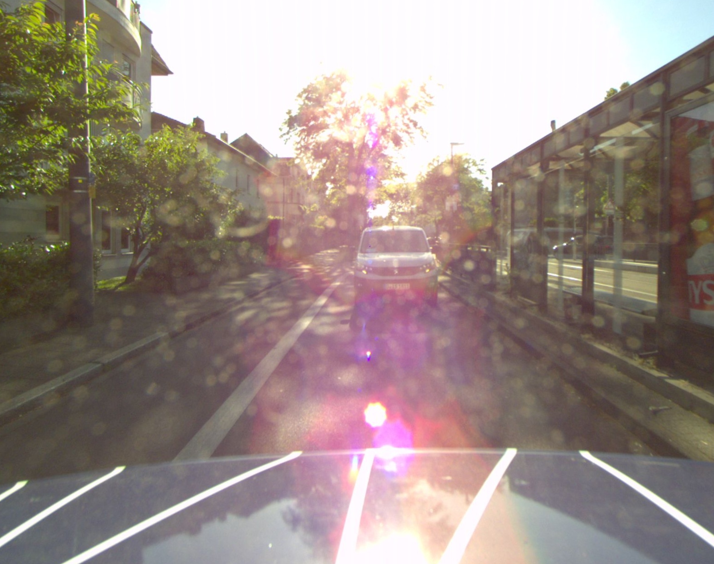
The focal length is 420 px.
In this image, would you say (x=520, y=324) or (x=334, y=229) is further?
(x=334, y=229)

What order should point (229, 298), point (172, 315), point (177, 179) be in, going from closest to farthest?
point (172, 315) < point (229, 298) < point (177, 179)

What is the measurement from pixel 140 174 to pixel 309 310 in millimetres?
5447

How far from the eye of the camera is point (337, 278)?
16.5 metres

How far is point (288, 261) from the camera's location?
23.5 metres

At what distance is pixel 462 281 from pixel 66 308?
9328mm

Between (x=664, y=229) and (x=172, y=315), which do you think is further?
(x=172, y=315)

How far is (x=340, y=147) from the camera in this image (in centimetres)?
3695

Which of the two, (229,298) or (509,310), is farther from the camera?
(229,298)

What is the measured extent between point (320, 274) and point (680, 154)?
15.5m

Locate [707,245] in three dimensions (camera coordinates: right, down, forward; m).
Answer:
(2.68, -0.29, 3.09)

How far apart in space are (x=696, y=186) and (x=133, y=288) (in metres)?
12.3

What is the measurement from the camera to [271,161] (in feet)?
153

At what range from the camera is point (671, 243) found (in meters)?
3.40

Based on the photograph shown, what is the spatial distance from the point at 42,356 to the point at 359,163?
32532mm

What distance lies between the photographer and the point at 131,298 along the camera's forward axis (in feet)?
32.9

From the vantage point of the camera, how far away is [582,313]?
4.97 metres

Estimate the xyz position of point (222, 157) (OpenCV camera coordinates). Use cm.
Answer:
(-856, -800, 2625)

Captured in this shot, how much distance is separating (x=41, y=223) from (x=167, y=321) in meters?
6.40

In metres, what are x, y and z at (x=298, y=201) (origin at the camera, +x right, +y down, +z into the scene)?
(-7.42, -10.32, 52.73)

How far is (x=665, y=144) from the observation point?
11.0ft

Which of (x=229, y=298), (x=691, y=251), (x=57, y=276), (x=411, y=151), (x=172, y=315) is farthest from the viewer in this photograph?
(x=411, y=151)

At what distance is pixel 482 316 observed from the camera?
771 cm
